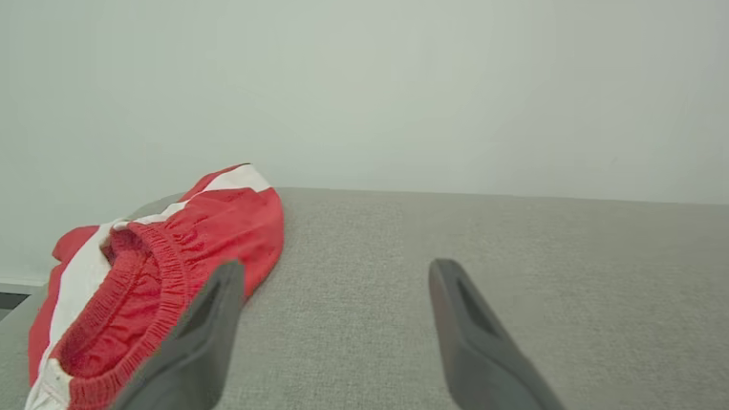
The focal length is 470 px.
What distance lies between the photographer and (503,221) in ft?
1.41

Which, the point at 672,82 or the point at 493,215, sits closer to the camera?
the point at 493,215

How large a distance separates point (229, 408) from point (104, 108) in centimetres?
59.9

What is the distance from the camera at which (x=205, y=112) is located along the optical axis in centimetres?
67.0

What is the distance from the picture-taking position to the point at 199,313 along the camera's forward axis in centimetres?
8.3

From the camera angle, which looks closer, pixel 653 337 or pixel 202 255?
pixel 653 337

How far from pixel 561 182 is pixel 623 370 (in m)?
0.45

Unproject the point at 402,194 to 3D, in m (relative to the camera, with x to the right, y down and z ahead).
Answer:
(0.040, -0.010, 0.498)

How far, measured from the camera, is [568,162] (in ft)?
2.19

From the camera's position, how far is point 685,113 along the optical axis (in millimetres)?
633

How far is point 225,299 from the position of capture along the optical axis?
8.9 cm

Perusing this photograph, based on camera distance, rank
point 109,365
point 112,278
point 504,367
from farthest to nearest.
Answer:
point 112,278 > point 109,365 > point 504,367

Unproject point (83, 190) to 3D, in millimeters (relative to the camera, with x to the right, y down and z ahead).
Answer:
(-461, -25, 727)

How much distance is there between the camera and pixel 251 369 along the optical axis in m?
0.26

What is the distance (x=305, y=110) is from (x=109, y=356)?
0.47 m

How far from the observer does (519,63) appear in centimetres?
62.4

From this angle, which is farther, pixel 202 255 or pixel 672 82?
pixel 672 82

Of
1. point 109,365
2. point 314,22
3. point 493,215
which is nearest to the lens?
point 109,365

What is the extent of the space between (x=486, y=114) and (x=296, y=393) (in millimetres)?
505

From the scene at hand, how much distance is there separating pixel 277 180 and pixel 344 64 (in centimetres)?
19.1

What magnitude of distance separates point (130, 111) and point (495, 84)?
0.52m

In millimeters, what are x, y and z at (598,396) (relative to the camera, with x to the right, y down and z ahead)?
(126, 103, 242)

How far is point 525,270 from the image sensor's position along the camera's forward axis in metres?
0.35
